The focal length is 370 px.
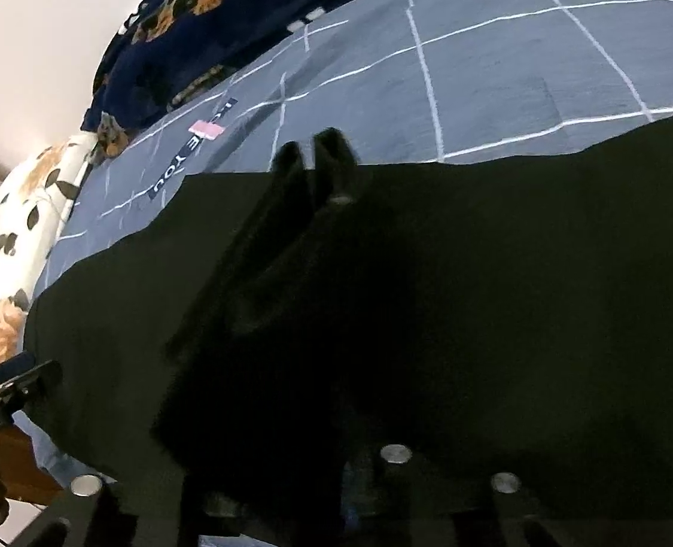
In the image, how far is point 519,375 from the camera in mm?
114

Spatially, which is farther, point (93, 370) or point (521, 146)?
point (93, 370)

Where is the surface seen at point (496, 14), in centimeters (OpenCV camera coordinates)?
(13.0, -19.8, 21.3)

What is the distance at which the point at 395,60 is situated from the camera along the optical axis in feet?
0.804

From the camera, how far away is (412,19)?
25.8cm

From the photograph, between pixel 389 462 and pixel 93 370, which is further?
pixel 93 370

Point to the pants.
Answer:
(280, 273)

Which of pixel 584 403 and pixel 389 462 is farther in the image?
pixel 584 403

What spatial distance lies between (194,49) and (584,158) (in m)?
0.449

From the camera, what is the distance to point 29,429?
32.6 cm

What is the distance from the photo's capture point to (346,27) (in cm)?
30.2

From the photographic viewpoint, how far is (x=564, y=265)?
0.123 metres

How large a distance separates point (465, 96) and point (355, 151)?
0.078 m

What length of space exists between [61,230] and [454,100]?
714mm

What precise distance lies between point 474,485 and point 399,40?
0.300 m

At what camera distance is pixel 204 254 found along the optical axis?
22.2cm

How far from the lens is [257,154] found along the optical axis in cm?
28.1

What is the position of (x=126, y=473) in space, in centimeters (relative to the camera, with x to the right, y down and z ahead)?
(-13.5, 13.2, 18.8)
